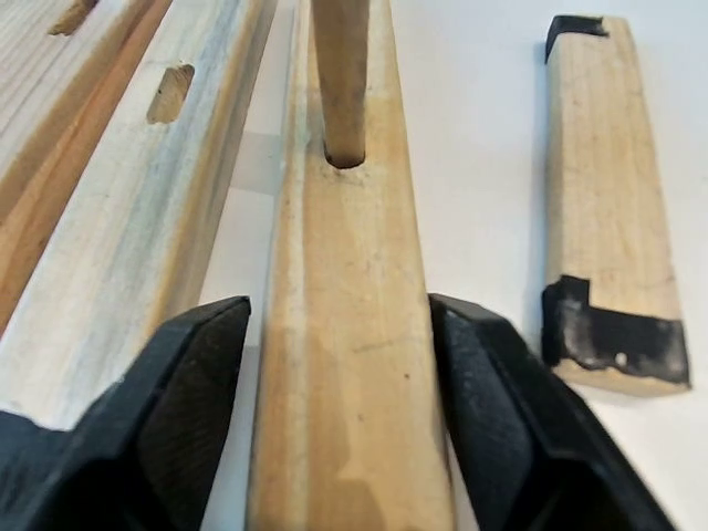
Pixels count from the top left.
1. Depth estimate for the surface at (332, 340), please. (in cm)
About 8.4 cm
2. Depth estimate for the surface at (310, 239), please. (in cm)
About 9.6 cm
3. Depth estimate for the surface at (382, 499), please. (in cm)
About 7.0 cm
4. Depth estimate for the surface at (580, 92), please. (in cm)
About 12.9 cm
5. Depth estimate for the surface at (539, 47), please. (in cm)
About 16.0 cm
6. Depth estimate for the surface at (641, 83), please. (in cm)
About 12.8 cm
